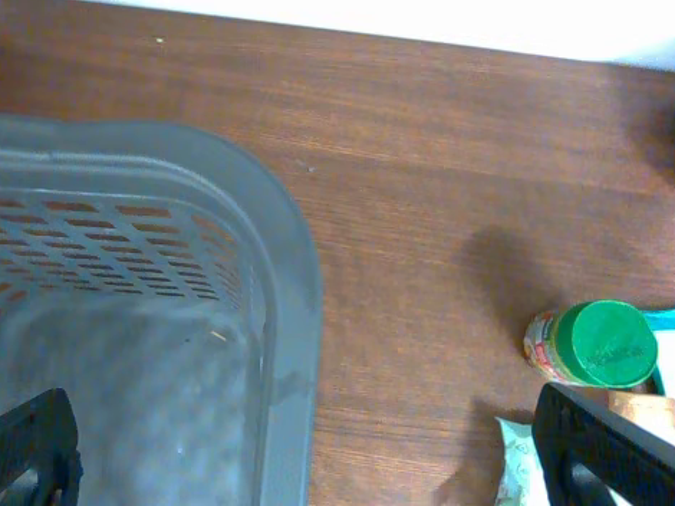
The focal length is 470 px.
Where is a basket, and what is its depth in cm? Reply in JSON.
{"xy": [84, 260], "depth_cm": 31.0}
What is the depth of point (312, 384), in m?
0.15
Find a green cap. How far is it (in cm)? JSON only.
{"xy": [603, 335], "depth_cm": 35.5}
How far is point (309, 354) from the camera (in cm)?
15.3
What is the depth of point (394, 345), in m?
0.44
